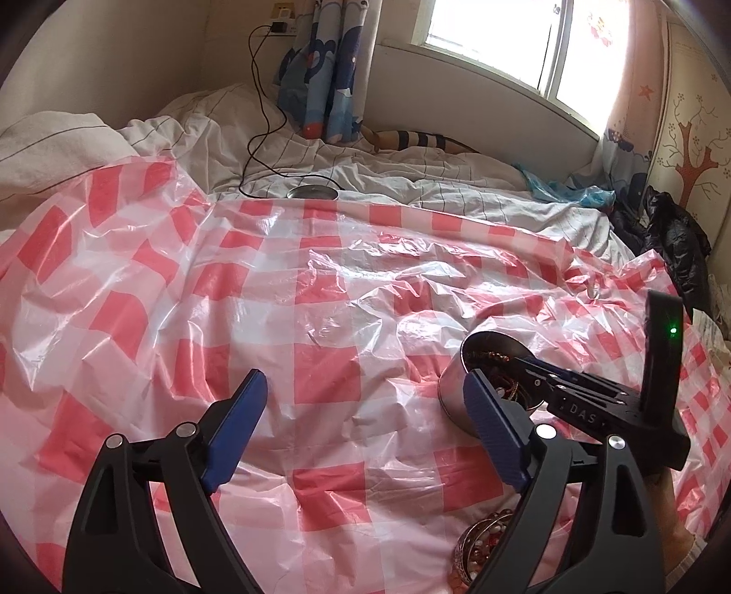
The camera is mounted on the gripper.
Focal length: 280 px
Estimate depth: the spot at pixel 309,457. ~0.188 m
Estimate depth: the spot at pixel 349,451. ~0.195 m
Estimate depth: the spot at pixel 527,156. ~0.950 m
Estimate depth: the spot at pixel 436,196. ~0.640 m
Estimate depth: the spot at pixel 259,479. ~0.166 m
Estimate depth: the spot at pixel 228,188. ~0.520 m
